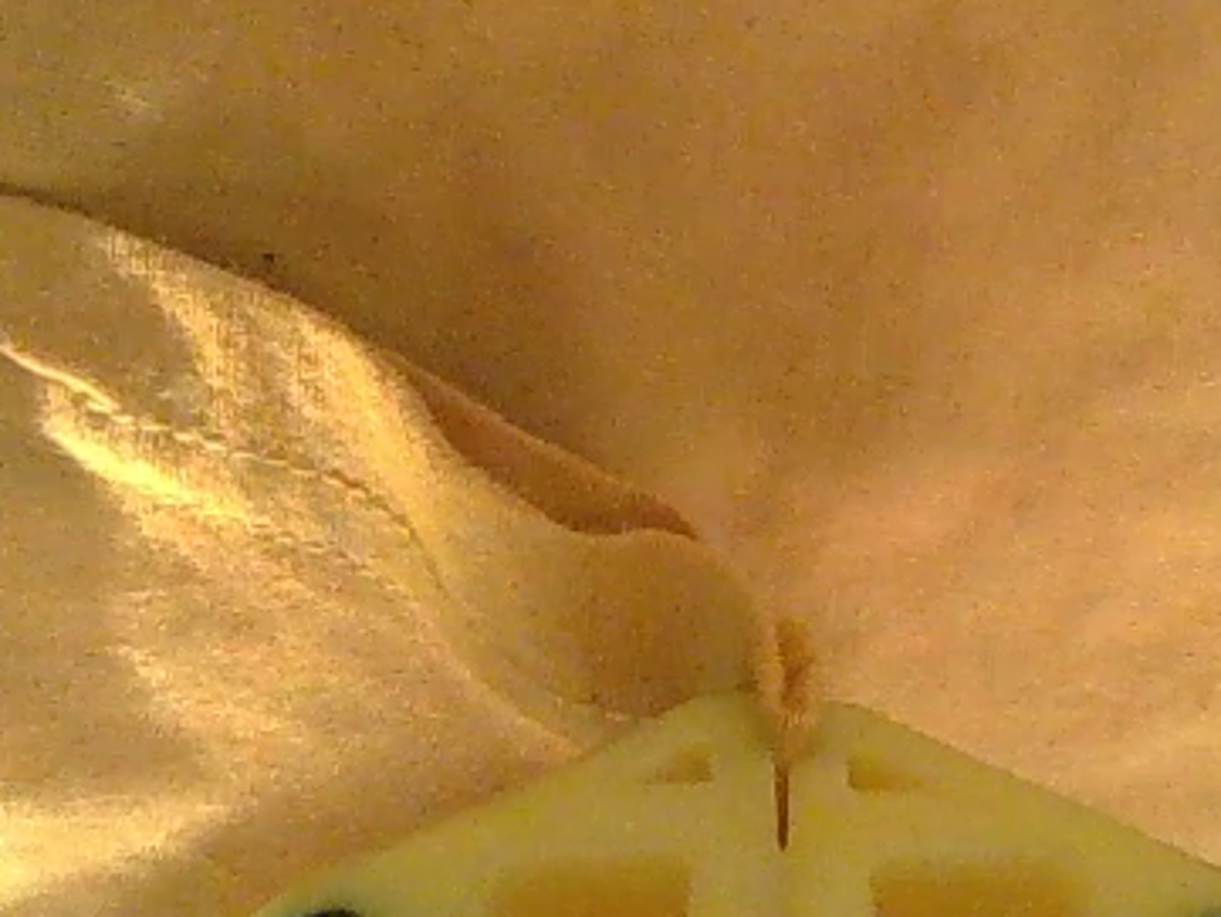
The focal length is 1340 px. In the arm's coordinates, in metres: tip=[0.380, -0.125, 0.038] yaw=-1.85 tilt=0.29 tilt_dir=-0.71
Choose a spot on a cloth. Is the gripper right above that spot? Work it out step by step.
Cloth: at (1080, 42)
Where the gripper would land: (752, 677)
Gap right in the image ≈ 0.028 m
Gap up in the image ≈ 0.050 m
Image right, in the arm's axes = (cos(yaw), sin(yaw)) = (cos(-1.85), sin(-1.85)) = (-0.276, -0.961)
Image up, in the arm's axes = (-sin(yaw), cos(yaw)) = (0.961, -0.276)
Move = gap right × image right + gap up × image up = 0.028 × (-0.276, -0.961) + 0.050 × (0.961, -0.276) = (0.040, -0.041) m
Target = tip + move = (0.380, -0.125) + (0.040, -0.041) = (0.420, -0.166) m
Length of the move = √(0.040² + (-0.041)²) = 0.057 m
Lined up (within 0.02 m)? 0.057 ≥ 0.02, so no
